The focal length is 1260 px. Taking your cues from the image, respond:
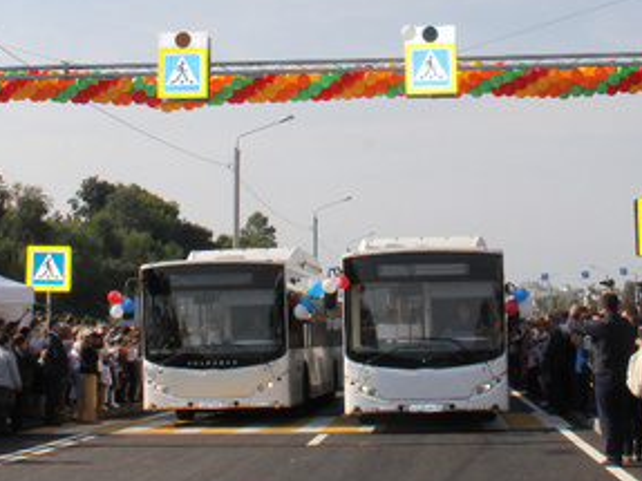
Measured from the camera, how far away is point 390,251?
814 inches

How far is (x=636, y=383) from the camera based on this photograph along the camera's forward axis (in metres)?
11.9

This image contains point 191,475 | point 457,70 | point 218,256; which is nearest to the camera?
point 191,475

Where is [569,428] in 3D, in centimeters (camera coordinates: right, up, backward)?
(387, -292, -1965)

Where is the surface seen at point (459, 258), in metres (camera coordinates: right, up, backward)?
(2.27, -0.29, -20.54)

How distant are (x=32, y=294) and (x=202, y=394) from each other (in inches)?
276

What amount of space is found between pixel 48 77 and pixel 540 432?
10.2 metres

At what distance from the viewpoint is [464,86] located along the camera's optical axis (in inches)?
816

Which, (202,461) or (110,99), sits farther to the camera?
(110,99)

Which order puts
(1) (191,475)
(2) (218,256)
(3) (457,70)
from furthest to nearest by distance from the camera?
(2) (218,256) → (3) (457,70) → (1) (191,475)

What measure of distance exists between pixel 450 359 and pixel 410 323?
2.85 ft

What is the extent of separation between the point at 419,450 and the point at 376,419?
20.2ft

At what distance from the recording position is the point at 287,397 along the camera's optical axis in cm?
2210

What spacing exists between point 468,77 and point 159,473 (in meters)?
9.37

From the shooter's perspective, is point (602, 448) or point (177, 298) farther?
point (177, 298)

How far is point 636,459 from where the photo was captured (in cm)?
1454

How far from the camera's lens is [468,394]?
19553 millimetres

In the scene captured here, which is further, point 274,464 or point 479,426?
point 479,426

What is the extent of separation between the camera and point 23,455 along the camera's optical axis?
55.2 ft

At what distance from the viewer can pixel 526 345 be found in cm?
3159

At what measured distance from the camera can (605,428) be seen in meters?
14.4

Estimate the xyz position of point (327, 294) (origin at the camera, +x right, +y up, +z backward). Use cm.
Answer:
(16, -119, -2818)

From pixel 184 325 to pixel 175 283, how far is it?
83 cm
